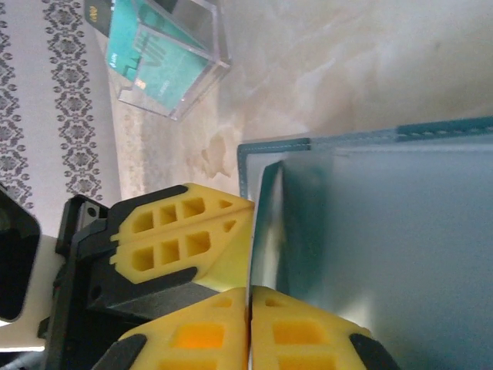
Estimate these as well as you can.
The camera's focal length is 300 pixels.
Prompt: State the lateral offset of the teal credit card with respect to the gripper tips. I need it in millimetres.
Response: left by 53

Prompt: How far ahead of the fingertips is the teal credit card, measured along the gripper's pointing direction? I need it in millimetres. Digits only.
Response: 128

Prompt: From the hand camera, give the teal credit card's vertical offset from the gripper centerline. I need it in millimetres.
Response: up by 60

